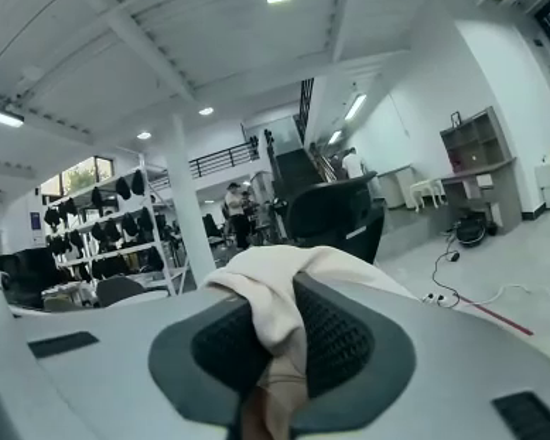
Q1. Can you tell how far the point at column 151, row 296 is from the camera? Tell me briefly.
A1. Looks like 1.50 meters.

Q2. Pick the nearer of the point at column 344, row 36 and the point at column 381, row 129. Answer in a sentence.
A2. The closer one is the point at column 344, row 36.

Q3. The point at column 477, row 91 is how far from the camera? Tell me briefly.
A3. About 1.52 meters.

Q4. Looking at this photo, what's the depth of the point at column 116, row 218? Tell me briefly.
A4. 2.31 meters.

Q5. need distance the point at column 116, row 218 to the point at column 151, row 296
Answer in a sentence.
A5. I get 1.39 meters.

